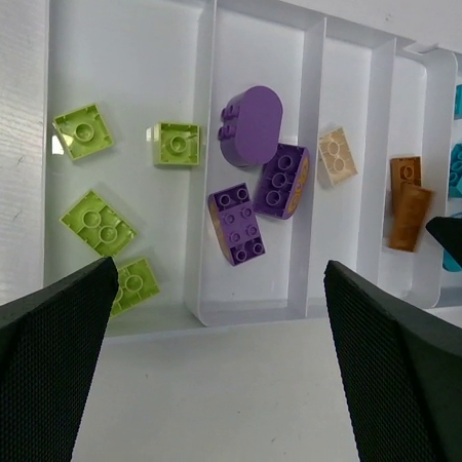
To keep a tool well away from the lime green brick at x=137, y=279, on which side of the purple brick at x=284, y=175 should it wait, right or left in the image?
right
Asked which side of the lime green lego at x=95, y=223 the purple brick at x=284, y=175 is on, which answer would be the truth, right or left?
right
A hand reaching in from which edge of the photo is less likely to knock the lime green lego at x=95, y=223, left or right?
right
